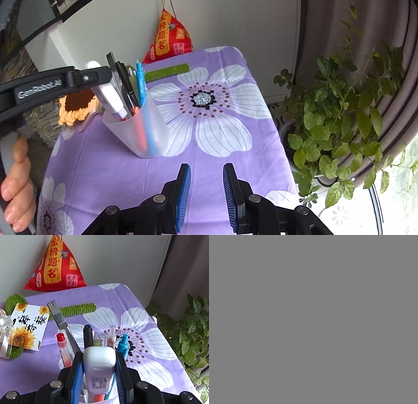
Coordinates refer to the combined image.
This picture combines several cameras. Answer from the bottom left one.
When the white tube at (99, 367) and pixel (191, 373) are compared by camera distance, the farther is pixel (191, 373).
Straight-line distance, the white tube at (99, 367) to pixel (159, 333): 26.8 centimeters.
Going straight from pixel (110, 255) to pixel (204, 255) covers 44.5 centimeters.
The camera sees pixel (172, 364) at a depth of 28.5 centimeters.
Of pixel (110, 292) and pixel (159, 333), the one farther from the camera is pixel (110, 292).
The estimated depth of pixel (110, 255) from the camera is 60.1 centimeters.
